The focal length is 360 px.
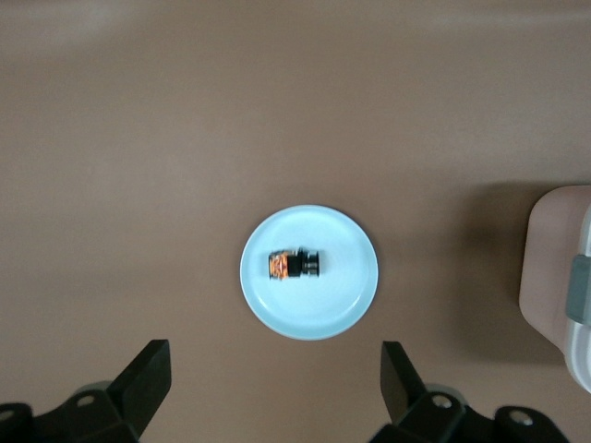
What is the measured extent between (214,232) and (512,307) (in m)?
0.431

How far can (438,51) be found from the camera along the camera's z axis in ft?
1.497

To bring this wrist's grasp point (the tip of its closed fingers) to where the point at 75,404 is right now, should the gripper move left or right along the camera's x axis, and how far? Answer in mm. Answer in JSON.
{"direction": "left", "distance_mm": 54}

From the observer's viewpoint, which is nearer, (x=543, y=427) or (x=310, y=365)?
(x=543, y=427)

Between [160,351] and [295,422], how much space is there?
18.52 inches

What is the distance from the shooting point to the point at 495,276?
493 mm

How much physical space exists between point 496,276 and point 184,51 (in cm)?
52.1

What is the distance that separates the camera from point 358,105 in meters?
0.470

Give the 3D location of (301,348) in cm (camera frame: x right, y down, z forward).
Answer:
(0.4, 17.9, 51.9)

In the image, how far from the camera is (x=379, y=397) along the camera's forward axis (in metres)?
0.525

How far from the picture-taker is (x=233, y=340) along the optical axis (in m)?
0.522

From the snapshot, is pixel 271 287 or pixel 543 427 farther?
pixel 271 287

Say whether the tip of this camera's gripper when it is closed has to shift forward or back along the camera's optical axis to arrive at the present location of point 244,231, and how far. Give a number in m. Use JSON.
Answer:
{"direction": "forward", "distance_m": 0.335}

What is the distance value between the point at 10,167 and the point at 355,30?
51.0cm

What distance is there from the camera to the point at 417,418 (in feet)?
0.316

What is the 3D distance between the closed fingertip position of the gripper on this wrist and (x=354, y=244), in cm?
33.5

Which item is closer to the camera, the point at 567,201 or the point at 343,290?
the point at 567,201

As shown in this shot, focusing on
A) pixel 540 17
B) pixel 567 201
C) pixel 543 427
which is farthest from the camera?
pixel 540 17

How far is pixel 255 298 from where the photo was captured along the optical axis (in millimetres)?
499

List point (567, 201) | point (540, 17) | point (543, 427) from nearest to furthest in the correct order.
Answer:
point (543, 427)
point (567, 201)
point (540, 17)

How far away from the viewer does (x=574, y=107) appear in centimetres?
45.9

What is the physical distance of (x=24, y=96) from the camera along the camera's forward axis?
0.485m

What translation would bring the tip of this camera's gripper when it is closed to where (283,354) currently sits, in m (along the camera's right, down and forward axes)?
(-0.012, 0.127, 0.358)

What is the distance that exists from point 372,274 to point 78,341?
1.464 feet

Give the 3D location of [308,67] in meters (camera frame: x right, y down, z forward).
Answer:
(0.014, -0.206, 0.465)

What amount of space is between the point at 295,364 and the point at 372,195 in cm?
26.8

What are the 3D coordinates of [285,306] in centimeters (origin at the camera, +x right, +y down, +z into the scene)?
(-1.8, 11.5, 50.5)
